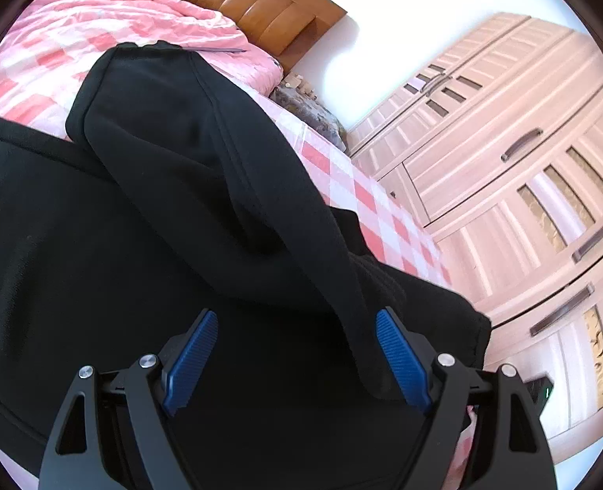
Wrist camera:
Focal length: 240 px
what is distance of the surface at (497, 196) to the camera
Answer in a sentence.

The estimated depth of the surface at (497, 196) from the camera is 527 millimeters.

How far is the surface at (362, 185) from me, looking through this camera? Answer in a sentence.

The z-distance from the camera to the surface at (362, 185) is 432 millimeters.

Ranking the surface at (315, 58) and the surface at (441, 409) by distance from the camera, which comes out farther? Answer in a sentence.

Comparing the surface at (315, 58) with the surface at (441, 409), the object at greater depth is the surface at (315, 58).

